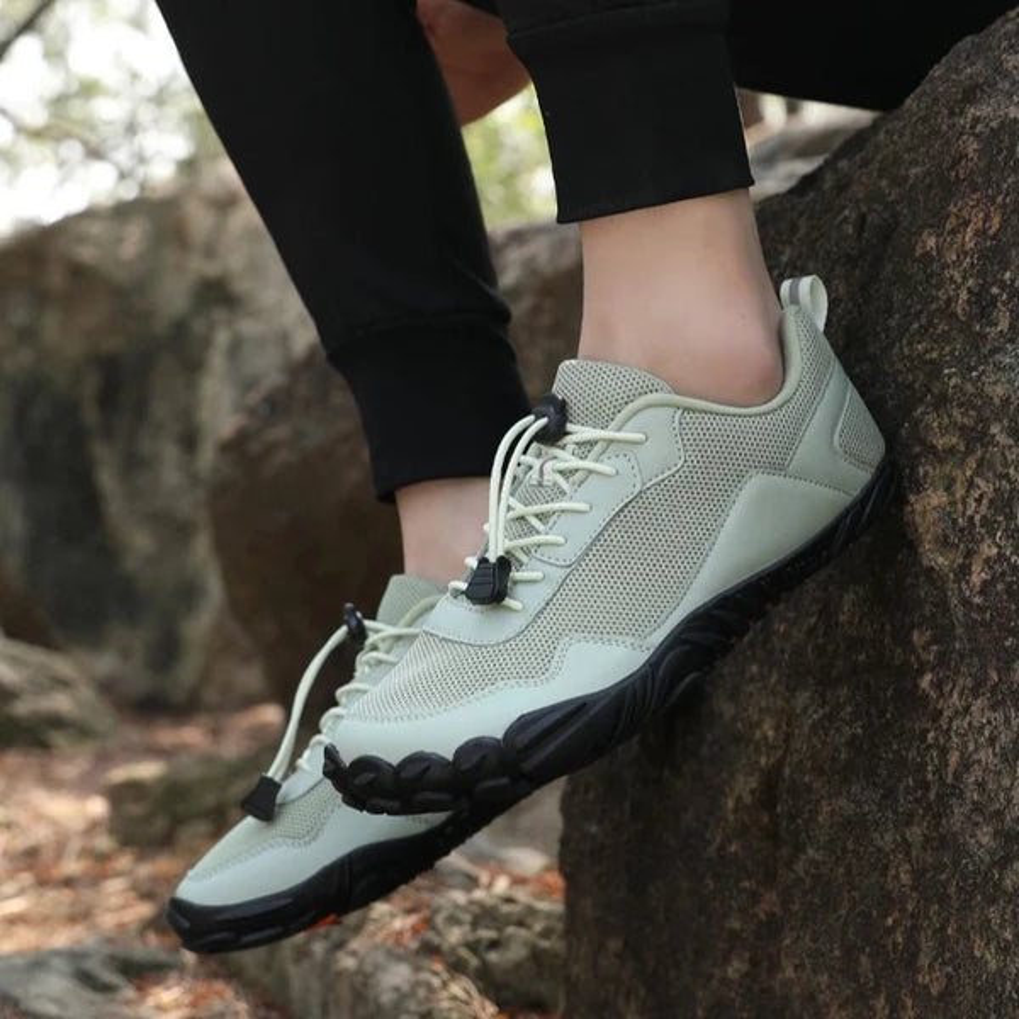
- Planning a pinch grasp on the pant cuff at (x=432, y=398): how wide is it? Report lengths in centimetres.
- The breadth of the pant cuff at (x=432, y=398) is about 7.5 centimetres.
- How far is the rubber outsole tread at (x=605, y=709) located from the pant cuff at (x=432, y=398)? Report lengths in centimetres.
- The segment joining the rubber outsole tread at (x=605, y=709) and the pant cuff at (x=432, y=398) has a length of 21.2 centimetres.
- Distance between the athletic sneaker at (x=617, y=573) and the cream elastic shoelace at (x=343, y=698) please
Report lengths in centimetres.
- The athletic sneaker at (x=617, y=573) and the cream elastic shoelace at (x=343, y=698) are 17.6 centimetres apart.
- Compute the depth of the athletic sneaker at (x=617, y=573) in camera coordinates. Report lengths in centimetres.
- In camera coordinates, the athletic sneaker at (x=617, y=573) has a depth of 93.7 centimetres.
- Which of the rubber outsole tread at (x=605, y=709) and the pant cuff at (x=432, y=398) is at the front, depth-wise?
- Of the pant cuff at (x=432, y=398) and the rubber outsole tread at (x=605, y=709), the one nearer the lens is the rubber outsole tread.
- The athletic sneaker at (x=617, y=573) — real length? Report lengths in centimetres.
- The length of the athletic sneaker at (x=617, y=573) is about 26.7 centimetres.
